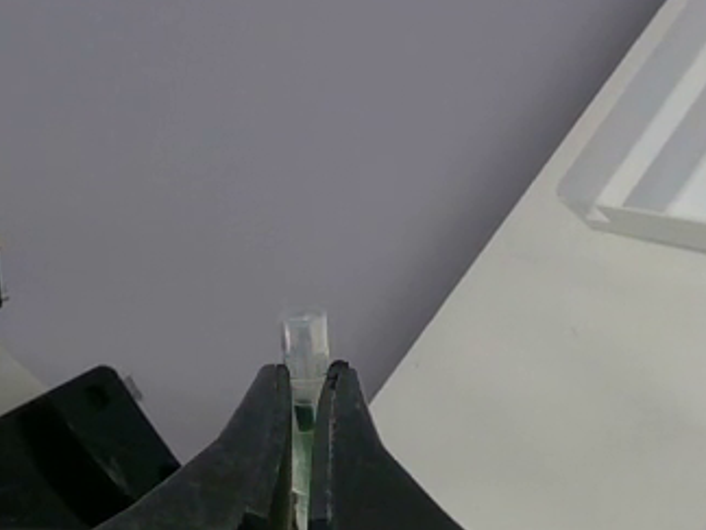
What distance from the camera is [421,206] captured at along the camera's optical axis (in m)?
0.776

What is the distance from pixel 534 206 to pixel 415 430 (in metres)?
0.217

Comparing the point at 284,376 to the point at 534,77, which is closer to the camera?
the point at 284,376

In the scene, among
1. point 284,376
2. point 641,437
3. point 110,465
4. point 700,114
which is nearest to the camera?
point 284,376

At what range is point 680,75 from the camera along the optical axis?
0.664 m

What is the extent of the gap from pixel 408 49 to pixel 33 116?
31.6 cm

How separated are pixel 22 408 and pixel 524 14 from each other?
2.144 feet

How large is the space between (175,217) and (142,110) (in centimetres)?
9.0

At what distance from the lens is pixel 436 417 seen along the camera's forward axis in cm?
65.1

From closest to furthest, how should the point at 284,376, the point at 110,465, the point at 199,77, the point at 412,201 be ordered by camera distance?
the point at 284,376
the point at 110,465
the point at 199,77
the point at 412,201

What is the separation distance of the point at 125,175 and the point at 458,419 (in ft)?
1.067

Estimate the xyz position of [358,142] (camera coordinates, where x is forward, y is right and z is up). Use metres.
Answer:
(0.746, 0.004, 0.106)

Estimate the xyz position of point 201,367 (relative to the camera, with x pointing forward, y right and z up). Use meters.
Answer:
(0.736, -0.131, -0.089)

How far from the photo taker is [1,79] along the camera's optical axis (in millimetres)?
645

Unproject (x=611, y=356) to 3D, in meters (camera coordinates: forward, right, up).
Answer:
(0.543, 0.164, -0.058)

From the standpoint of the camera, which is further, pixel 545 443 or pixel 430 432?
pixel 430 432

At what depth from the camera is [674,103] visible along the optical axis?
0.652m

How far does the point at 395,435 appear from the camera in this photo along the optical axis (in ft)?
2.239

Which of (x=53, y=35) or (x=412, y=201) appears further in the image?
(x=412, y=201)

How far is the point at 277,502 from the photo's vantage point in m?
0.089

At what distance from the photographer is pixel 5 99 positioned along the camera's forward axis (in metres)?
0.648

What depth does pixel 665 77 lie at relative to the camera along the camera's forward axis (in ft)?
2.177

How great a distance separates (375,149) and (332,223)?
0.075m
